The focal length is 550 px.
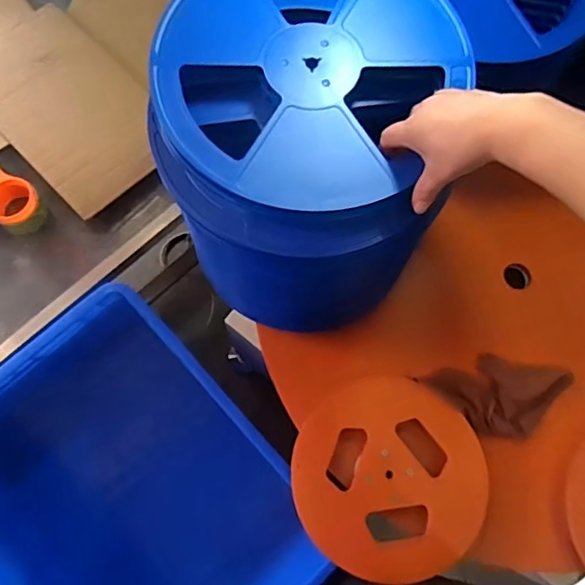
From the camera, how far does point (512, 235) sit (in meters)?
0.906

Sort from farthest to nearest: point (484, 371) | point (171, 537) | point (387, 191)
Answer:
1. point (171, 537)
2. point (484, 371)
3. point (387, 191)

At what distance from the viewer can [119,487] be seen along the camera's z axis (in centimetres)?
112.3

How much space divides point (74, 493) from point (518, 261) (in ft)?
3.086

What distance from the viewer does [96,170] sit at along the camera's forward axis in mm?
970

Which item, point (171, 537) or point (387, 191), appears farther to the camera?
point (171, 537)

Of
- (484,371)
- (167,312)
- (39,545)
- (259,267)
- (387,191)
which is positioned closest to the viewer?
(387,191)

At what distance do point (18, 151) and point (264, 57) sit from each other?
616mm

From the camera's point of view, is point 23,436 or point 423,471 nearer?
point 423,471

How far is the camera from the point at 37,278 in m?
0.916

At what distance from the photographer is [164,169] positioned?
55.5cm

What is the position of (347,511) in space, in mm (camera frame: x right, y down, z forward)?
(77, 307, 773)

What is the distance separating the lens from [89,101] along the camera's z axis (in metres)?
1.033

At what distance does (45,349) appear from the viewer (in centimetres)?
87.6

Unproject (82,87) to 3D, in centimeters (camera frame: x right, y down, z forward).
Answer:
(-40.7, -39.7, 103.4)

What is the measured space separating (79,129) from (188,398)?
596mm

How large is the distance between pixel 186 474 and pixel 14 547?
13.43 inches

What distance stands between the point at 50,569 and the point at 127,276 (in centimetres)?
65.7

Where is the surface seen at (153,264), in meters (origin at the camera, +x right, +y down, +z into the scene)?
(-0.355, -0.073, 1.383)

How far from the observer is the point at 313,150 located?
0.534 meters

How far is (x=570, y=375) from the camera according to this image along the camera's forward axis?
862 millimetres

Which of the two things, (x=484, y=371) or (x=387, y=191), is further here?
(x=484, y=371)

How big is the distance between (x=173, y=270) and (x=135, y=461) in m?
0.431
